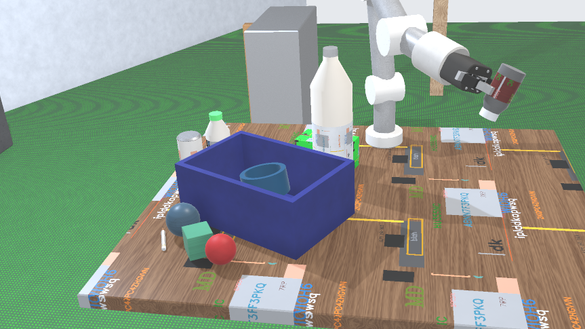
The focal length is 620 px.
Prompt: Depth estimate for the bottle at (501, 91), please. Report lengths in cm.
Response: 100.0 centimetres

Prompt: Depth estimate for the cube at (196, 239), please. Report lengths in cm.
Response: 112.8 centimetres

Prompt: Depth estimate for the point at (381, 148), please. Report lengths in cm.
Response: 154.2 centimetres

